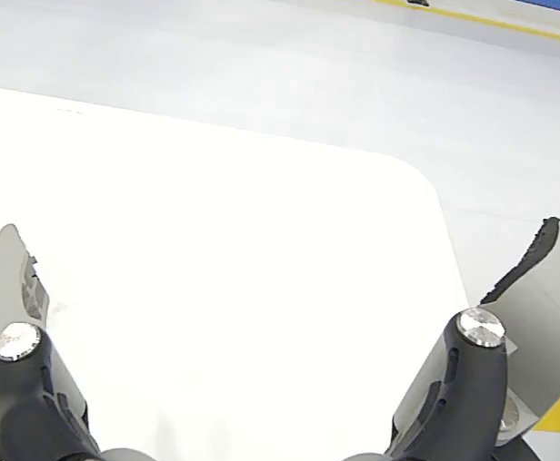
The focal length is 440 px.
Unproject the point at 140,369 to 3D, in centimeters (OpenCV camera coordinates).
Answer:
(-8.9, 8.5, 27.2)

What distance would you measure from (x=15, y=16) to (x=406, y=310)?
2.043 meters

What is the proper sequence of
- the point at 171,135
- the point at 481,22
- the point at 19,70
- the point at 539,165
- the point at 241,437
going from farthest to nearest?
the point at 481,22 → the point at 539,165 → the point at 19,70 → the point at 171,135 → the point at 241,437

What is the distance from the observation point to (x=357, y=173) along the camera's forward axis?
0.427 meters

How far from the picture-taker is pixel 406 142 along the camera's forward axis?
65.98 inches

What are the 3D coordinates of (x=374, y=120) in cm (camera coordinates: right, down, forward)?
(34.4, -43.3, 172.9)

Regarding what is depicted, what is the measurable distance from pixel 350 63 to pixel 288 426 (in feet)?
6.433

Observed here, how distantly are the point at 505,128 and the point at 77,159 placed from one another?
1.931 metres

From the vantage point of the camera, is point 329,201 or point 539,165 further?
point 539,165

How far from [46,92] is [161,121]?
1.273m

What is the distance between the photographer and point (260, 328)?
30.4 centimetres

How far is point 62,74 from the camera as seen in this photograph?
151.1 centimetres

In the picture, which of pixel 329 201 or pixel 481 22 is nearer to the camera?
pixel 329 201

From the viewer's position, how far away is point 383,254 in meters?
0.366

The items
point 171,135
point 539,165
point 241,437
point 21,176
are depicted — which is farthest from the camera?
point 539,165

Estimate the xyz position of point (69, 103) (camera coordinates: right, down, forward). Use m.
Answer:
(-0.211, -0.122, 0.413)

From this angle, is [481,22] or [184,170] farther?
[481,22]

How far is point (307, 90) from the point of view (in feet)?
5.783

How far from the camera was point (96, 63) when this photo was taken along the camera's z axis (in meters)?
1.602

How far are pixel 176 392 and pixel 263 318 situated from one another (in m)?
0.073

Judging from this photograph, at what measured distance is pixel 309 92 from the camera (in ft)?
5.795

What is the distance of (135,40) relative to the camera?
69.00 inches

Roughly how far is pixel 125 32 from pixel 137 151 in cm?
167.3
